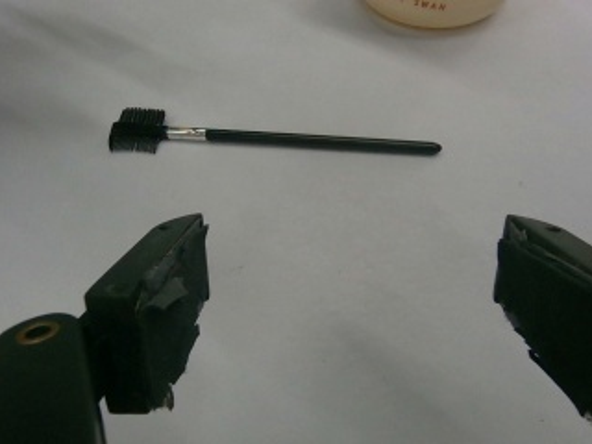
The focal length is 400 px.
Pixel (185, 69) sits 23.3 centimetres from the camera.
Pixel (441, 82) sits 21.8 centimetres from the camera.
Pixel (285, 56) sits 23.5 centimetres from the camera.
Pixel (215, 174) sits 19.3 centimetres from the camera.
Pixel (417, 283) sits 16.1 centimetres from the camera.
